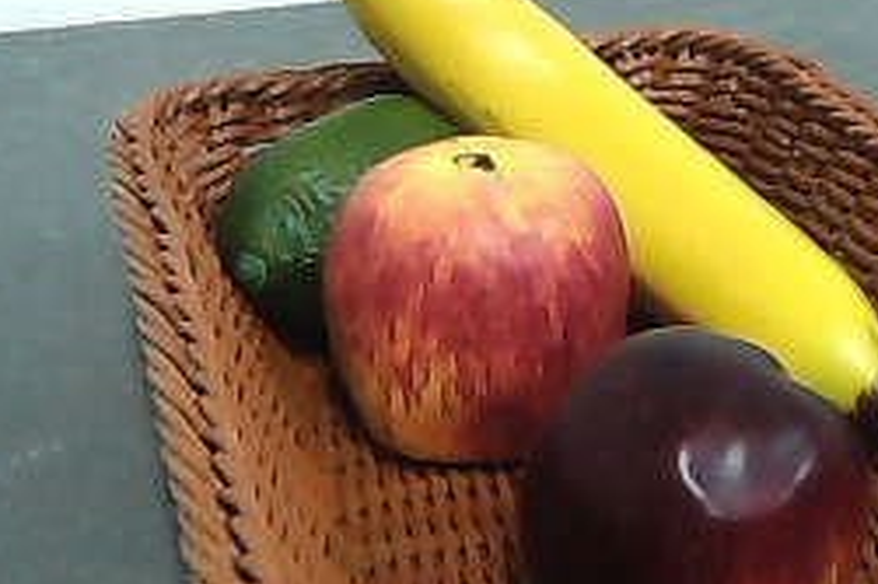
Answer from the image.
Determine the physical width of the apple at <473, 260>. 2.7 in.
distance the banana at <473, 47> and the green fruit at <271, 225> 2.9 in.
